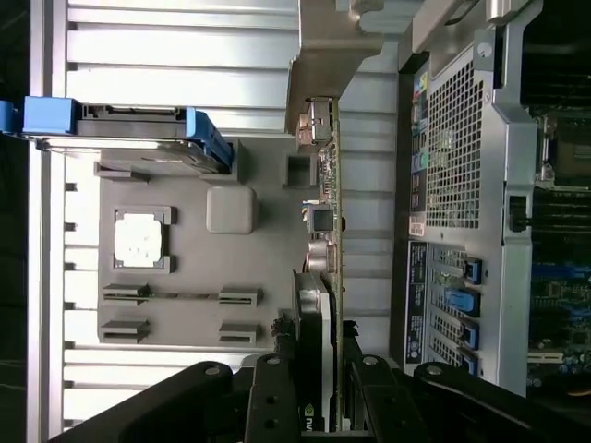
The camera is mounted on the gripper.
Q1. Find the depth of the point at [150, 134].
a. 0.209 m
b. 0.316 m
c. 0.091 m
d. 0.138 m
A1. a

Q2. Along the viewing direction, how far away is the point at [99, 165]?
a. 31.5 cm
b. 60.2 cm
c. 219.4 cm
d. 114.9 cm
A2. a

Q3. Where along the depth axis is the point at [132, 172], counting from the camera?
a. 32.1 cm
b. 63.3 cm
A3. a

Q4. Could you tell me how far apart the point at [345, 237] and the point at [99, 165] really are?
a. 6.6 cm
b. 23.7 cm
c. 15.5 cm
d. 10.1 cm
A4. b

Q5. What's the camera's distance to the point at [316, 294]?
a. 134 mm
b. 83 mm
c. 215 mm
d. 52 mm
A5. a

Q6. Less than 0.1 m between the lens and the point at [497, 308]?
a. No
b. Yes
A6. a

